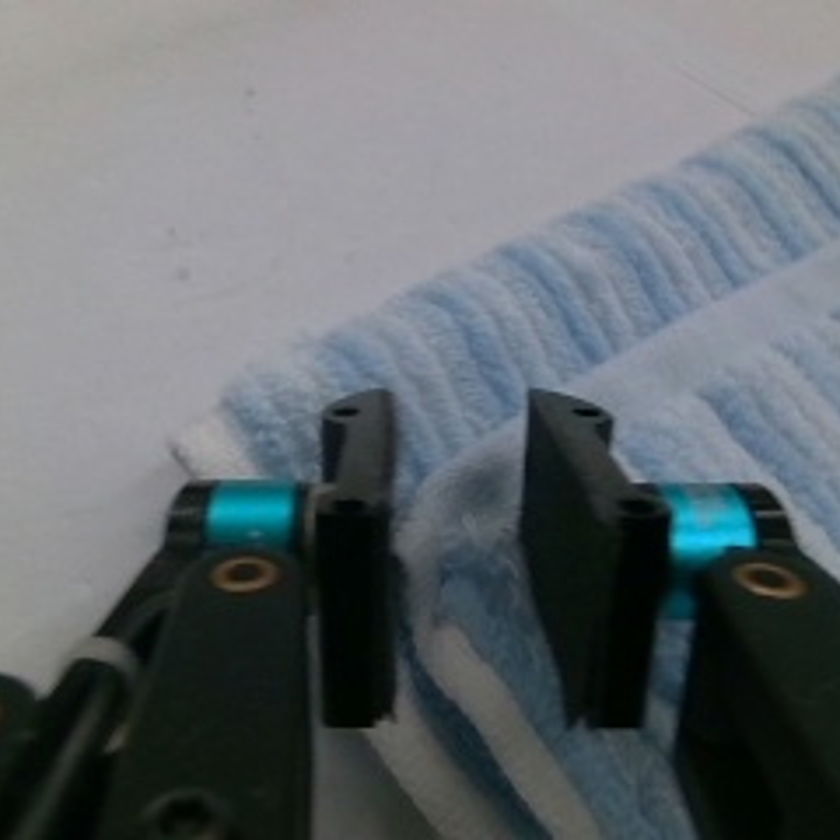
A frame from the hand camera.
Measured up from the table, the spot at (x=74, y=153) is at 0 millimetres.
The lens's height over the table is 109 millimetres.
